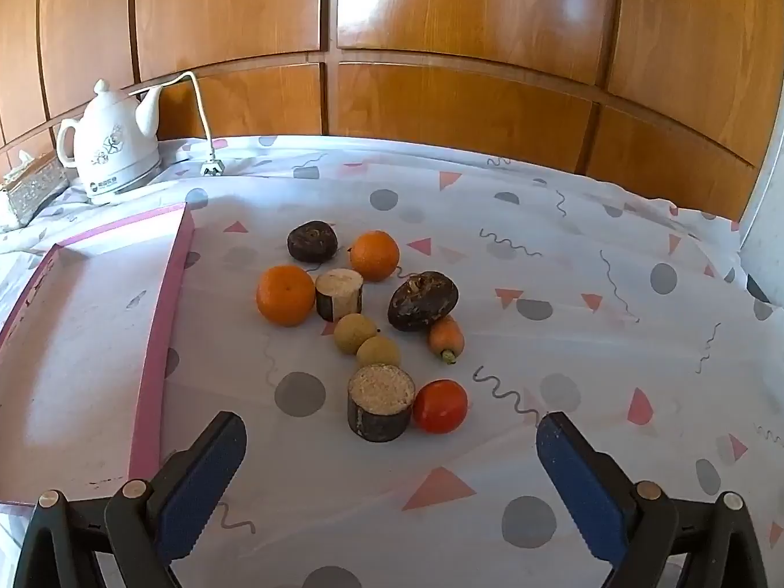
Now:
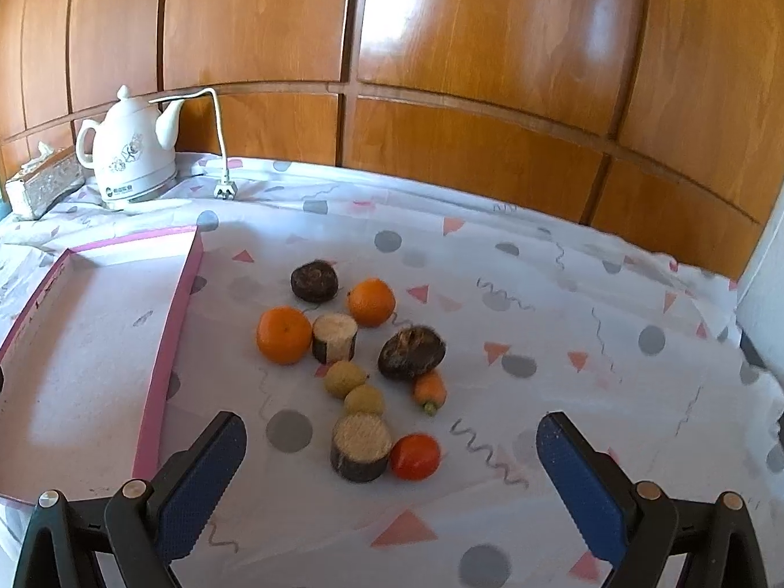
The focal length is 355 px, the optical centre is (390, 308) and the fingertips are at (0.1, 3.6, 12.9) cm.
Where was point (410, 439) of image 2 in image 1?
[433, 387]
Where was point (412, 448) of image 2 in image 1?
[436, 396]
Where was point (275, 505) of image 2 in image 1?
[291, 476]
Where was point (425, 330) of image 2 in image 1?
[435, 275]
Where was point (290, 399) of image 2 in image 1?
[297, 361]
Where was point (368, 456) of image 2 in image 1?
[390, 408]
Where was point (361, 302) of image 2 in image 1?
[364, 255]
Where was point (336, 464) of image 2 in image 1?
[354, 423]
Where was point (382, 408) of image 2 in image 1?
[398, 358]
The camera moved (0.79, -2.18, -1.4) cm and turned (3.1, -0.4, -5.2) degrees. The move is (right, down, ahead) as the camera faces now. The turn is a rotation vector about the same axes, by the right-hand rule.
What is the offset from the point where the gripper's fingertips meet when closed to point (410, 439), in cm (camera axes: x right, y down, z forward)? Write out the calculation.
Same point in image 1: (433, 387)
Lens distortion: too large to triangulate
Depth by eye ≈ 19.2 cm
Right of the camera ≈ 1.1 cm
Down from the camera ≈ 7.4 cm
From the fingertips = (right, down, depth) - fingertips = (1.1, 7.4, 19.2) - (0.1, 3.6, 12.9) = (1.0, 3.8, 6.3) cm
Is that point where the fingertips would close? no
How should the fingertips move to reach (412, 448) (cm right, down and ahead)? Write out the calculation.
Same point in image 1: (436, 396)
Lens distortion: too large to triangulate
Depth by eye ≈ 18.7 cm
Right of the camera ≈ 1.2 cm
Down from the camera ≈ 7.8 cm
From the fingertips = (right, down, depth) - fingertips = (1.2, 7.8, 18.7) - (0.1, 3.6, 12.9) = (1.1, 4.2, 5.8) cm
Is that point where the fingertips would close? no
